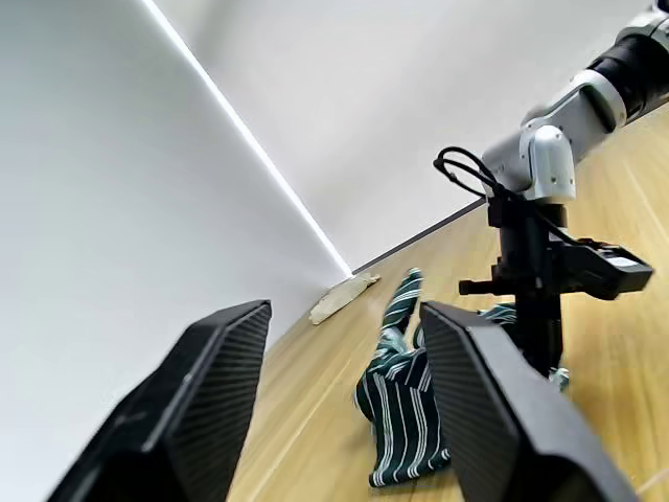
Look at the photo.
<question>depth of pixel (282, 421)
Report lengths in cm. Tell me briefly.</question>
<answer>About 49.2cm from the camera.</answer>
<question>What's the depth of pixel (224, 437) in this frame in cm? Tell me briefly.</question>
<answer>6.9cm.</answer>
<question>Say the depth of pixel (238, 164). Report lengths in cm. Tell me briefly.</question>
<answer>Estimated at 102.1cm.</answer>
<question>From the camera's point of view, which is nearer: pixel (172, 299) or pixel (501, 233)? Tell me briefly.</question>
<answer>Pixel (501, 233), by the look of it.</answer>
<question>I need to know if pixel (561, 248) is closer than 40cm to the camera.</question>
<answer>yes</answer>
